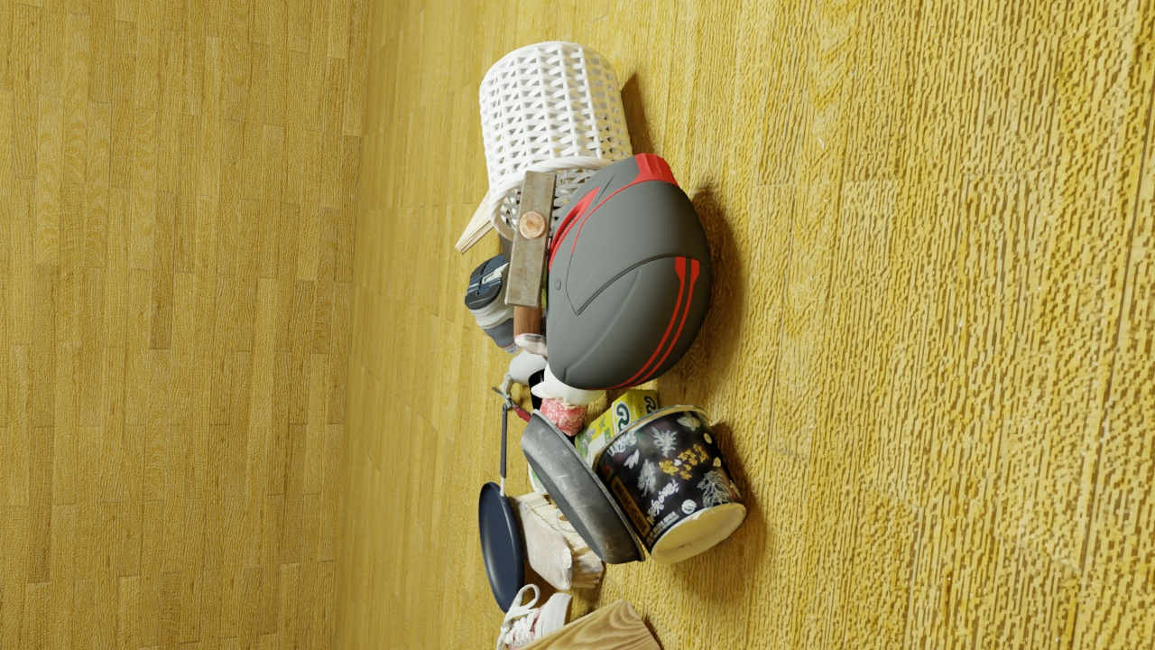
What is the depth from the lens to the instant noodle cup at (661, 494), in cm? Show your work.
Opposite edges: (638, 420), (710, 547)
Real size across the line of sight ≈ 14.8 cm
Size in the image = sqrt((710 - 638)^2 + (547 - 420)^2) = 146 px
Focal length ≈ 830 px
Distance from the camera = focal length * real size / size in the image = 830 * 14.8 / 146 = 84.1 cm
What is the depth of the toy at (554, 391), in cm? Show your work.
Opposite edges: (515, 336), (592, 403)
Real size across the line of sight ≈ 13.0 cm
Size in the image = sqrt((592 - 515)^2 + (403 - 336)^2) = 102 px
Distance from the camera = focal length * real size / size in the image = 830 * 13.0 / 102 = 105.8 cm
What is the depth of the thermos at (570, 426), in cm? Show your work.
Opposite edges: (546, 370), (547, 494)
Real size across the line of sight ≈ 17.3 cm
Size in the image = sqrt((547 - 546)^2 + (494 - 370)^2) = 124 px
Distance from the camera = focal length * real size / size in the image = 830 * 17.3 / 124 = 115.8 cm
